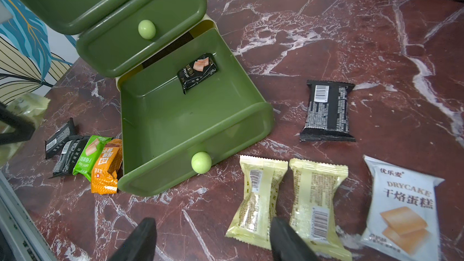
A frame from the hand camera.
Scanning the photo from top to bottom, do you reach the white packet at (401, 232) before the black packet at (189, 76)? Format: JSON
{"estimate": "no"}

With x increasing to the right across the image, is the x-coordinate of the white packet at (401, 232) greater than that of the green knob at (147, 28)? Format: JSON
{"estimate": "yes"}

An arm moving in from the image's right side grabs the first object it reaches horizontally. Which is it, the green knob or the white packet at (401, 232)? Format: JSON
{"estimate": "the white packet"}

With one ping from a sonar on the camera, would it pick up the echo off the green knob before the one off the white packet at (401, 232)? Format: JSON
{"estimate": "no"}

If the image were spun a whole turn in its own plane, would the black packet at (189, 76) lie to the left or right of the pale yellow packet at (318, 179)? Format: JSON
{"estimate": "left"}

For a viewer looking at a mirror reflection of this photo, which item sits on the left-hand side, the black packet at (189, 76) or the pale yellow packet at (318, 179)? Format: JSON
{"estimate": "the pale yellow packet"}

